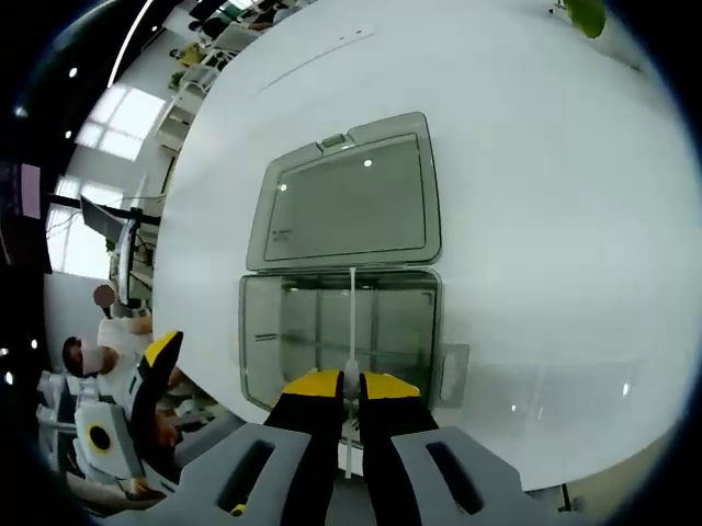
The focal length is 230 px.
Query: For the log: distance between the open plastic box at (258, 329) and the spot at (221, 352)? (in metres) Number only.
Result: 0.144
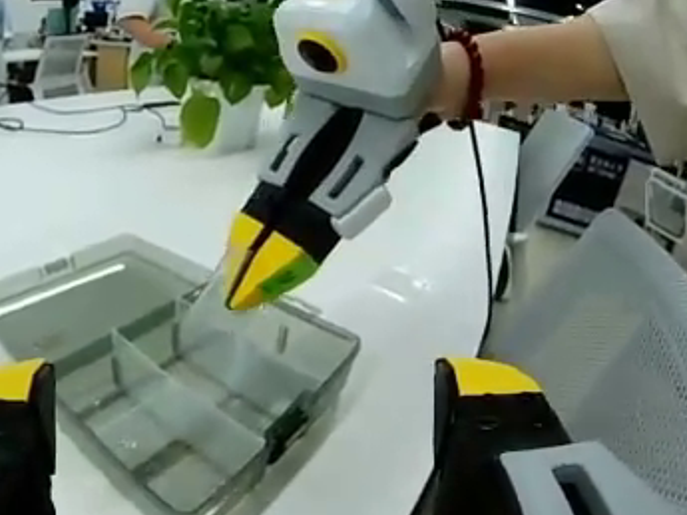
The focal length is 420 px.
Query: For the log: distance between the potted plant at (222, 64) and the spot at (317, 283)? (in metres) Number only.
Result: 0.437
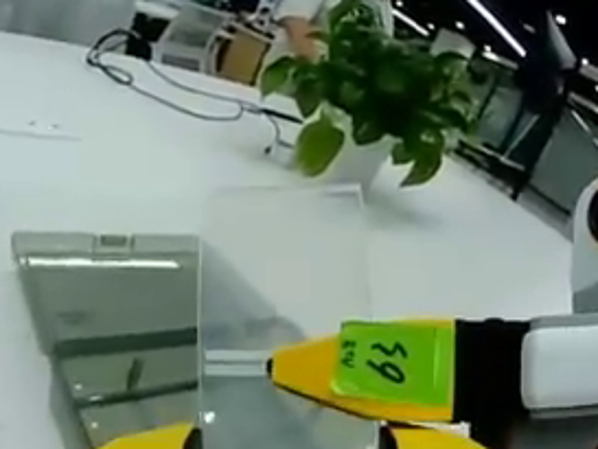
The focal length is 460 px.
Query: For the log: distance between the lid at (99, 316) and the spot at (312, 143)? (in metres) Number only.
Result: 0.500
